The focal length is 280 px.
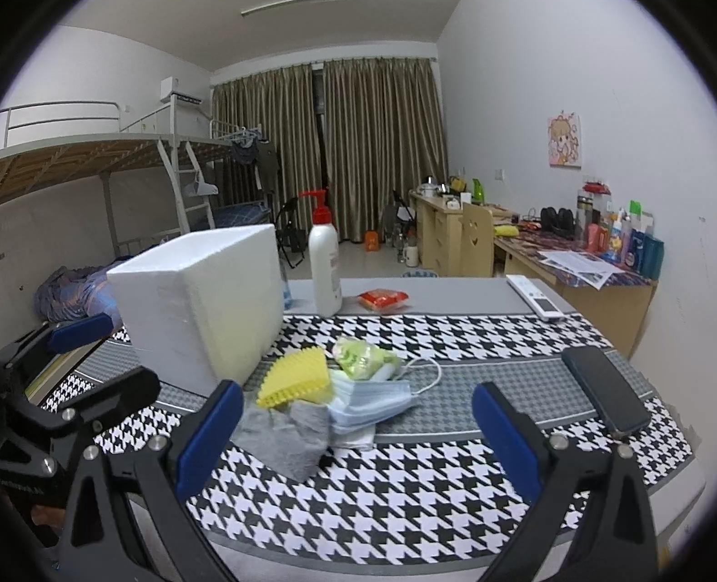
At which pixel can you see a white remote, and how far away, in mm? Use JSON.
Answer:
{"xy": [536, 297], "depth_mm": 442}

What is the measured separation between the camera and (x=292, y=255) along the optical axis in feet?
11.48

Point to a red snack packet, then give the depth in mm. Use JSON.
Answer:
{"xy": [384, 300], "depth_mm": 446}

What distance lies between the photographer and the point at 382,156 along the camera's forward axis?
136.98 inches

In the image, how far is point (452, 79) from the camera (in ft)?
8.34

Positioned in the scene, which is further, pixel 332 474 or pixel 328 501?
pixel 332 474

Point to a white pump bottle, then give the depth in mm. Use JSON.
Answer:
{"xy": [325, 267], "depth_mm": 416}

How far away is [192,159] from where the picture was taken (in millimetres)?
1768

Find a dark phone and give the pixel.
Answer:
(607, 390)

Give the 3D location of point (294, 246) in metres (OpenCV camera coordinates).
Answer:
(-0.819, -0.571, 3.484)

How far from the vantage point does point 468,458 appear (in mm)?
198

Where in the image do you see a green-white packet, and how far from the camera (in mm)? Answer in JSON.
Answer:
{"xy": [363, 353], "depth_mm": 298}

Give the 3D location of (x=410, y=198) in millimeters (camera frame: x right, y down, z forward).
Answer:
(689, -1227, 3509)

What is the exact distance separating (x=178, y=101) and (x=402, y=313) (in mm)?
4062

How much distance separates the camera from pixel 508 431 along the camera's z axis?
0.07 meters

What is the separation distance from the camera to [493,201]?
6.973 feet

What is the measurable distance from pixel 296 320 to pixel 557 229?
1213 mm

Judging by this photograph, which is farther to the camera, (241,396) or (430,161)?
(430,161)

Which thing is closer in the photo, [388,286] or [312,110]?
[388,286]

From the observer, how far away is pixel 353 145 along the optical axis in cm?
341.2

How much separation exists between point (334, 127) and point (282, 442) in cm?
393.8

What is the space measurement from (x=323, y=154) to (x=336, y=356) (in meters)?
3.91

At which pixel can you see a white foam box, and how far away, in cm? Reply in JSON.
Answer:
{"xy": [207, 299], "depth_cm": 23.8}
